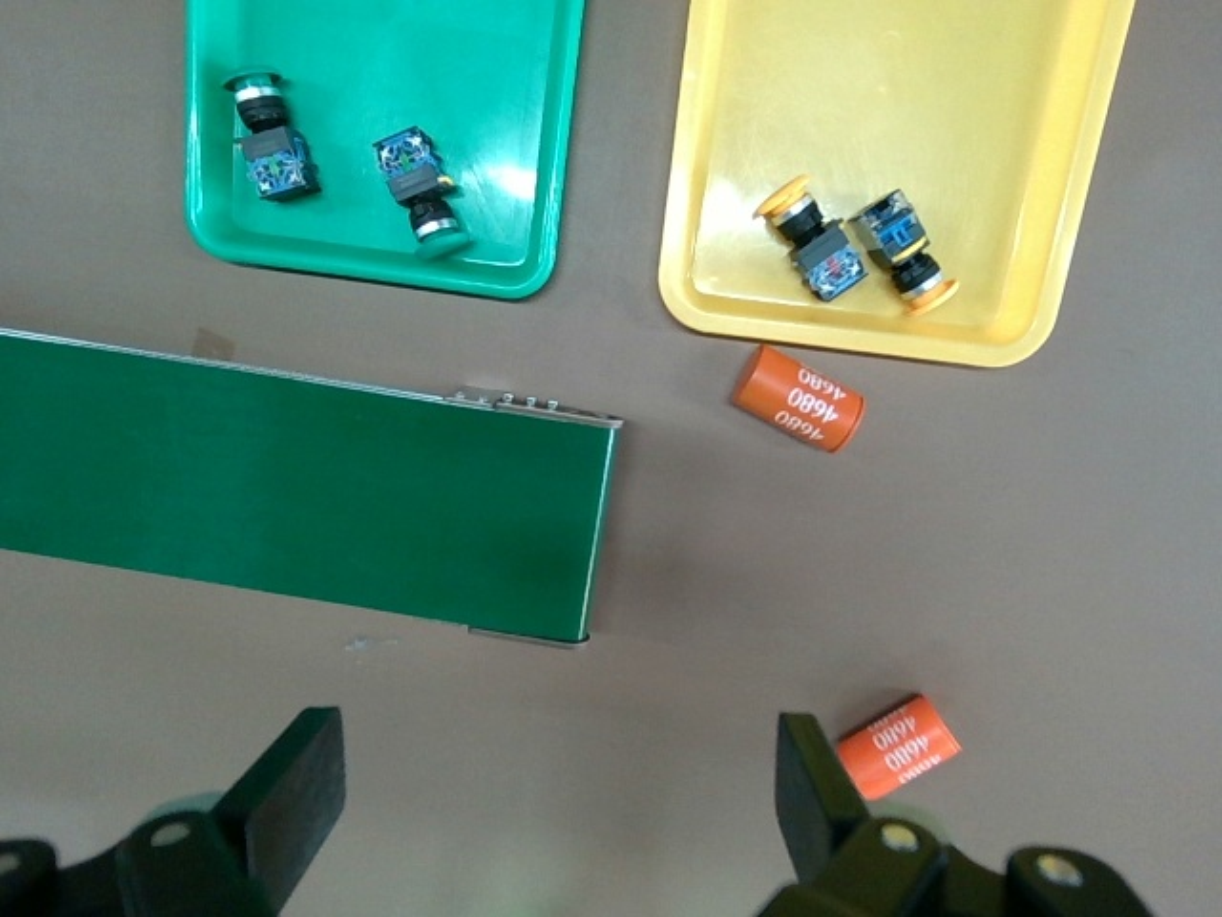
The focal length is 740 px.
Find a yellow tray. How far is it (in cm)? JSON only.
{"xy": [961, 104], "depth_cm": 48.3}
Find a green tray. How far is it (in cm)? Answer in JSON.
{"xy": [478, 71], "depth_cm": 49.2}
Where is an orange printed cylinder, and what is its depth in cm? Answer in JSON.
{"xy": [808, 405], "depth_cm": 50.2}
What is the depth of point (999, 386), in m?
0.523
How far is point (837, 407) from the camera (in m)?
0.503
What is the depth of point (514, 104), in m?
0.495
